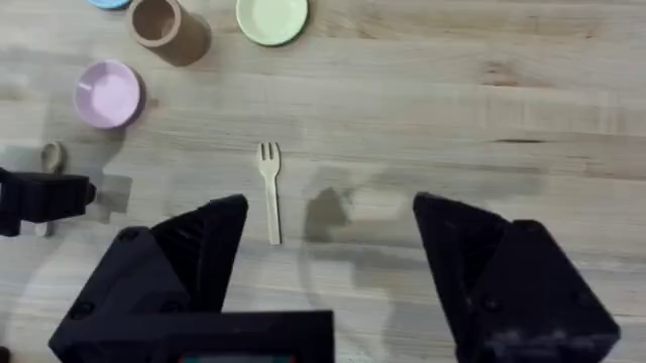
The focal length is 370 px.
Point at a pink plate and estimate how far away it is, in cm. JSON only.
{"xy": [108, 90], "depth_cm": 42.2}
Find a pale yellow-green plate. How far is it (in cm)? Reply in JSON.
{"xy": [273, 19], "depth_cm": 41.1}
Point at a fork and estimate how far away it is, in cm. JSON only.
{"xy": [267, 147], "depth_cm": 40.8}
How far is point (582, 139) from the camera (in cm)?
38.2
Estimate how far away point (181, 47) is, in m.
0.384
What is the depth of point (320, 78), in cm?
40.8
